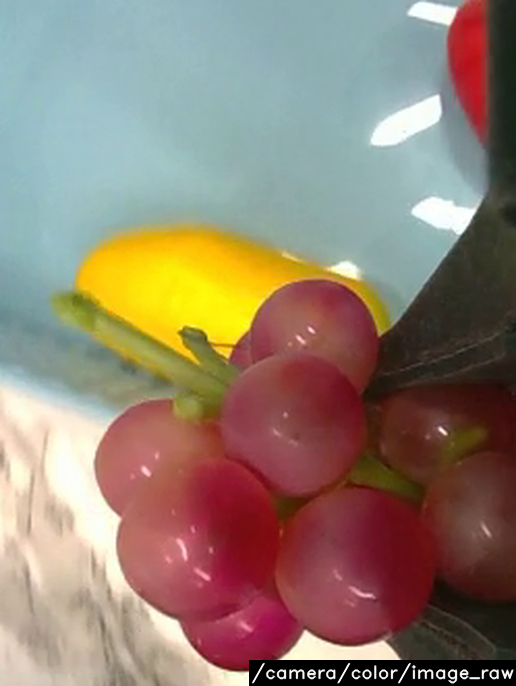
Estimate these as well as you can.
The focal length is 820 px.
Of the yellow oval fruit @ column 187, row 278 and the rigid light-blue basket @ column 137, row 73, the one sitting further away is the rigid light-blue basket.
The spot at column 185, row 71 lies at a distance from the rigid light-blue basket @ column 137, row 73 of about 20 millimeters.
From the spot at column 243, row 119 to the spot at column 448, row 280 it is 257 millimeters.
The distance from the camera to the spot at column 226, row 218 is 335 millimeters.
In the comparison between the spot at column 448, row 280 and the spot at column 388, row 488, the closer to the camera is the spot at column 448, row 280.
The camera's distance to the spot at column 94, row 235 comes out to 347 millimeters.
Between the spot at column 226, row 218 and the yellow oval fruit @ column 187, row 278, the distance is 61 millimeters.
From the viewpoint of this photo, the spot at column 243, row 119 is 334 millimeters away.
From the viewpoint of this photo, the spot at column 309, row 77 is 329 millimeters away.
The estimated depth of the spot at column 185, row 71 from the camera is 339 millimeters.
